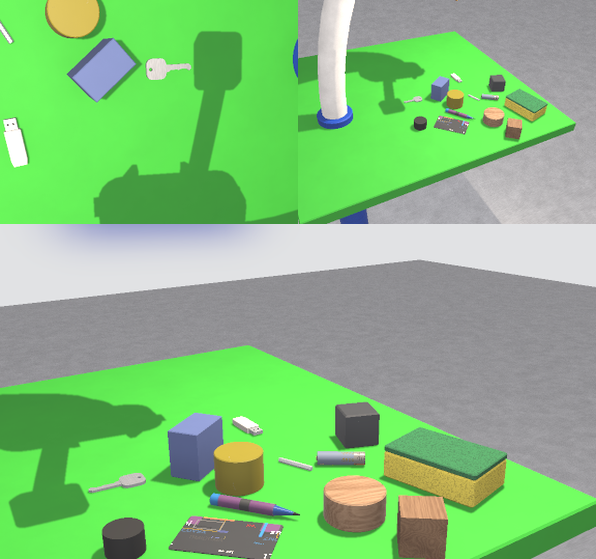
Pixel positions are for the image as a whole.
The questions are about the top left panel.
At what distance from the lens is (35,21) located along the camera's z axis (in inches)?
15.19

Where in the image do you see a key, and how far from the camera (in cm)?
(161, 68), 43.0 cm

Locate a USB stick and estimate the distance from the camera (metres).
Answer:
[14,142], 0.390 metres

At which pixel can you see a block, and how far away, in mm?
[101, 69], 362 mm

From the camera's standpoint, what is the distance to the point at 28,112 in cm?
39.7

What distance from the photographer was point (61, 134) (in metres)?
0.41

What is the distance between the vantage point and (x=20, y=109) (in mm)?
394

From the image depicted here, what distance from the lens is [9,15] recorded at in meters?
0.38

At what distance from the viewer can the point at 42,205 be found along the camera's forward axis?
0.42 m

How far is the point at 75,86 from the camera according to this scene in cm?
40.7

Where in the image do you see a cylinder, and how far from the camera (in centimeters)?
[72, 10], 36.0 centimeters
